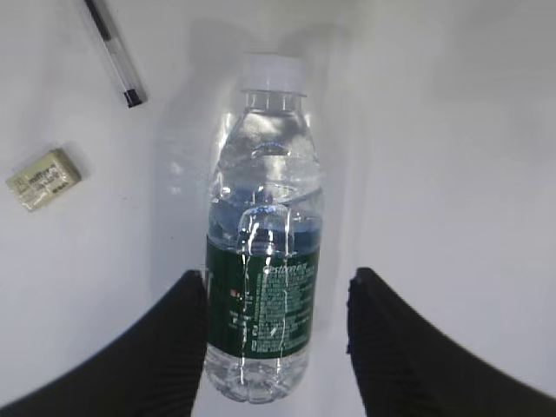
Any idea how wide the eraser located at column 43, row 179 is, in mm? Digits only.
22

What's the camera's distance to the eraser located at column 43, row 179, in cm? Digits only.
23.7

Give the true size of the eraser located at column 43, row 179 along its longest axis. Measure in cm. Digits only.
3.5

